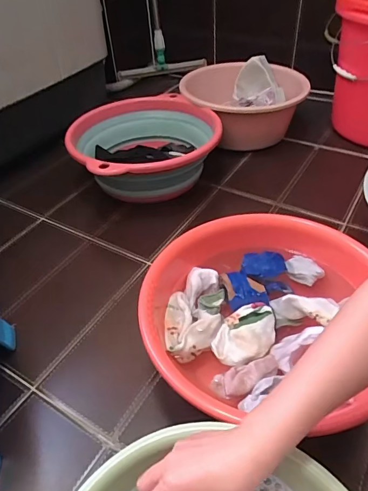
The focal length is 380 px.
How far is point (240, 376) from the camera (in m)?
0.493
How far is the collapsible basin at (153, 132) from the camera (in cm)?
92.8
